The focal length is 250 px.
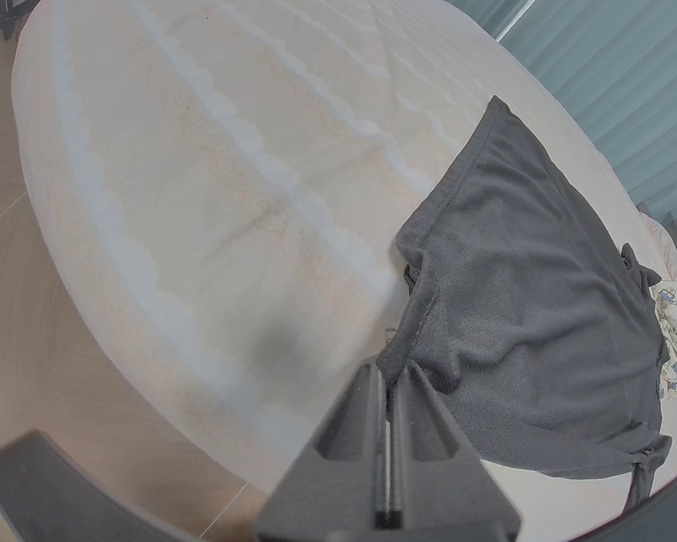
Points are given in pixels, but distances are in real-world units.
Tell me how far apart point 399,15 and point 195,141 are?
464 mm

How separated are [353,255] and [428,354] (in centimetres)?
5.8

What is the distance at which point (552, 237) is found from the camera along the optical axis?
0.191 m

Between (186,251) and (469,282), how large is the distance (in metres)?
0.141

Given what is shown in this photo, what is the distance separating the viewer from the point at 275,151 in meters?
0.127

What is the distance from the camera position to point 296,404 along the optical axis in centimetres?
9.4

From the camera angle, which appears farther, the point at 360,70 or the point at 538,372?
the point at 360,70

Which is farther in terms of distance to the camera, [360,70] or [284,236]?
[360,70]

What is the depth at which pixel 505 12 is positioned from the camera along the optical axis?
2.356 ft

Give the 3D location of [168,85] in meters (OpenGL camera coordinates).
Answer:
(-0.107, 0.103, -0.115)

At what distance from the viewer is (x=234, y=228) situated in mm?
108

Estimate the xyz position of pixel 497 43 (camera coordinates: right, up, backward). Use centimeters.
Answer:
(64.2, 95.1, -66.7)

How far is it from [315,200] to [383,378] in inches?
3.43

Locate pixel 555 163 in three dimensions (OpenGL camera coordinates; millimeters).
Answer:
(359, 171, -302)

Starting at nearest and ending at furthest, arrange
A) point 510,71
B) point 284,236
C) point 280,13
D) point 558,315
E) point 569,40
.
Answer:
point 284,236 < point 558,315 < point 280,13 < point 510,71 < point 569,40

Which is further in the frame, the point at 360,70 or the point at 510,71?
the point at 510,71

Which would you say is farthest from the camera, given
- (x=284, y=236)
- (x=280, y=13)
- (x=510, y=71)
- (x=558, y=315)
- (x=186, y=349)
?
(x=510, y=71)

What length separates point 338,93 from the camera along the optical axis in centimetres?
16.1

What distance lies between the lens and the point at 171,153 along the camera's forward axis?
106 mm

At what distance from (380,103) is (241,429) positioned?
221mm

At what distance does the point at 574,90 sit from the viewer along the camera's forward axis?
0.773m

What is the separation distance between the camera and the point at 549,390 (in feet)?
0.417

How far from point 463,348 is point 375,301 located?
0.051 meters
